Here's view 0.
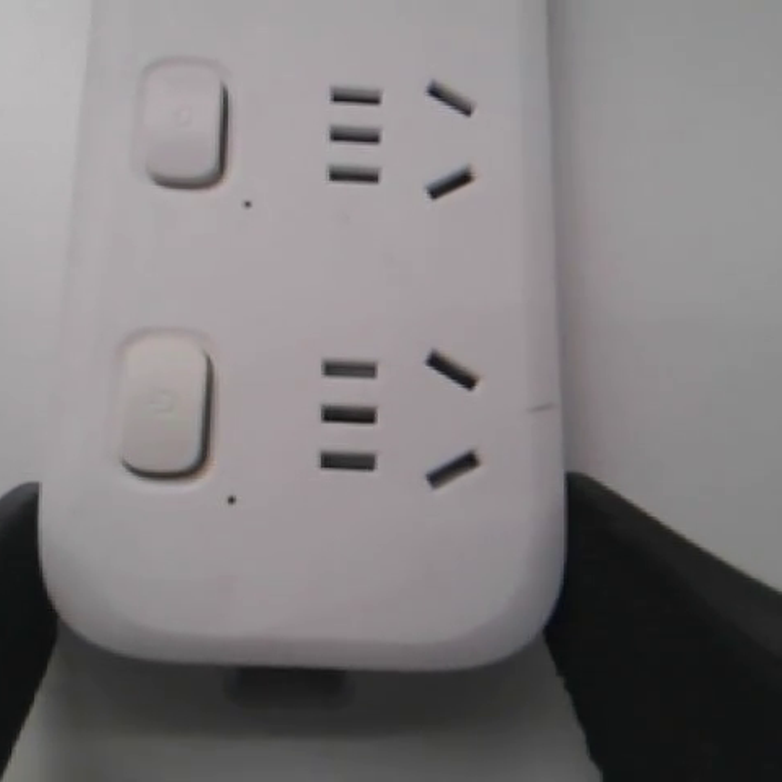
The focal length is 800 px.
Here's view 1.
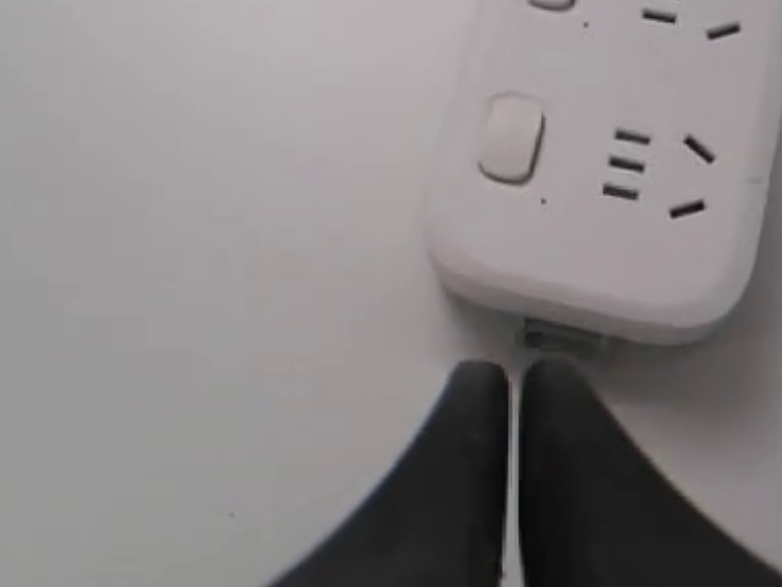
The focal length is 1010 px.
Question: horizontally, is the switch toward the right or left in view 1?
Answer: right

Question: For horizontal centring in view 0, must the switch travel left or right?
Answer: right

